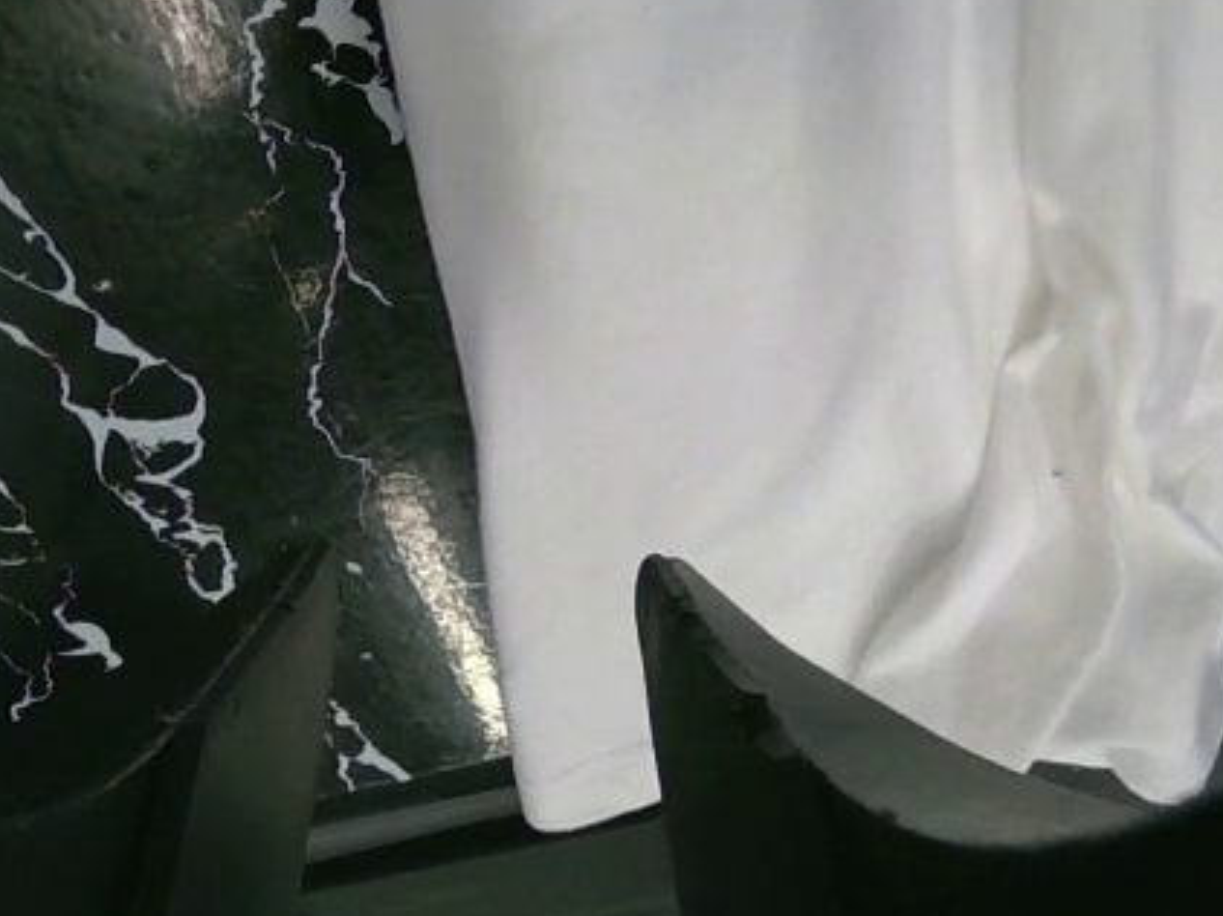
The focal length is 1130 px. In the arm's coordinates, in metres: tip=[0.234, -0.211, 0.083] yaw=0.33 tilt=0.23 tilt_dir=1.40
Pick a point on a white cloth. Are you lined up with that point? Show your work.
White cloth: at (920, 111)
Going straight down, the gripper lands at: (453, 320)
Offset right in the picture ~ 0.075 m
Offset up in the picture ~ 0.037 m
Picture right, in the arm's axes = (cos(yaw), sin(yaw)) = (cos(0.33), sin(0.33)) = (0.946, 0.324)
Picture up, in the arm's axes = (-sin(yaw), cos(yaw)) = (-0.324, 0.946)
Move = offset right * picture right + offset up * picture up = 0.075 * (0.946, 0.324) + 0.037 * (-0.324, 0.946) = (0.059, 0.059) m
Target = tip + move = (0.234, -0.211) + (0.059, 0.059) = (0.293, -0.152) m
Length of the move = sqrt(0.059**2 + 0.059**2) = 0.083 m
Lined up (within 0.02 m)? 0.083 >= 0.02, so no
